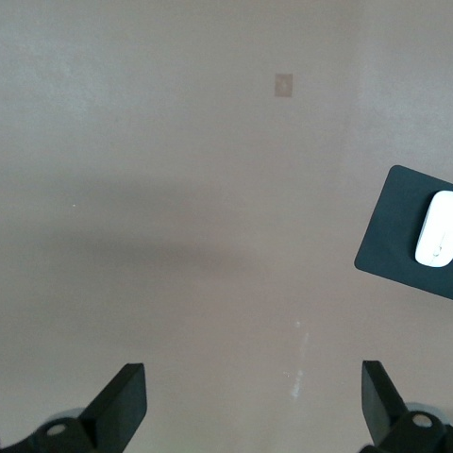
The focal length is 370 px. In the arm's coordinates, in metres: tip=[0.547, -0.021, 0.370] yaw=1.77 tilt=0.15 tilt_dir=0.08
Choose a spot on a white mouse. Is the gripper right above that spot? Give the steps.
White mouse: at (444, 226)
Spot straight below the gripper: (275, 213)
Error right in the picture ≈ 0.238 m
Error up in the picture ≈ -0.020 m
Picture right, in the arm's axes = (cos(yaw), sin(yaw)) = (cos(1.77), sin(1.77)) = (-0.198, 0.980)
Picture up, in the arm's axes = (-sin(yaw), cos(yaw)) = (-0.980, -0.198)
Move = error right * picture right + error up * picture up = 0.238 * (-0.198, 0.980) + (-0.020) * (-0.980, -0.198) = (-0.028, 0.237) m
New position = tip + move = (0.547, -0.021) + (-0.028, 0.237) = (0.519, 0.216) m
Length of the move = sqrt((-0.028)^2 + 0.237^2) = 0.239 m
Lined up (within 0.02 m)? 0.239 >= 0.02, so no
